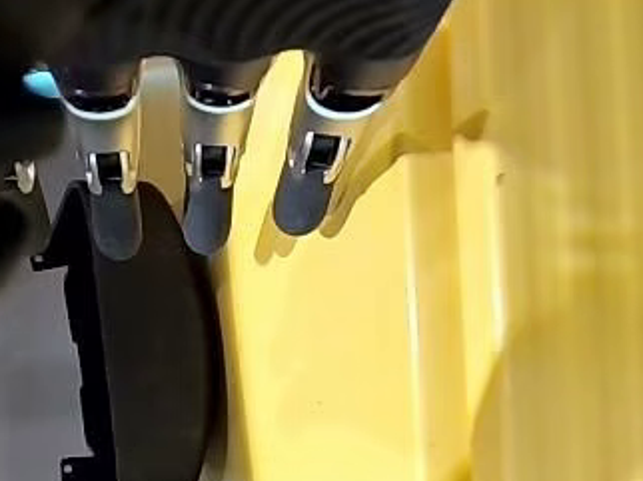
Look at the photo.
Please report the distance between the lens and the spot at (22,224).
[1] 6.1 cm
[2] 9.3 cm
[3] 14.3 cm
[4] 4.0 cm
[1] 6.1 cm
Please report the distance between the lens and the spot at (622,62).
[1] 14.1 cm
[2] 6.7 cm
[1] 14.1 cm
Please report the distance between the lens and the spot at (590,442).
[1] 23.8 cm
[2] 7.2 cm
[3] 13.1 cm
[3] 13.1 cm
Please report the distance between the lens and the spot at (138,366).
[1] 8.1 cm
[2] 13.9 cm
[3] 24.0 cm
[3] 24.0 cm
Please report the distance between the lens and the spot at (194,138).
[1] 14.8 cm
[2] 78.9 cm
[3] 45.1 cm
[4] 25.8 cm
[1] 14.8 cm
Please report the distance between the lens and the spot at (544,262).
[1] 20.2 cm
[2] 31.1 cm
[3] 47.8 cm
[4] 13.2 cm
[4] 13.2 cm
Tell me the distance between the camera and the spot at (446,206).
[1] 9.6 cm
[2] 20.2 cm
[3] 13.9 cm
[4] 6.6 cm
[3] 13.9 cm
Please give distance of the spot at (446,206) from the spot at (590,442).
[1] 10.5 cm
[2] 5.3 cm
[2] 5.3 cm
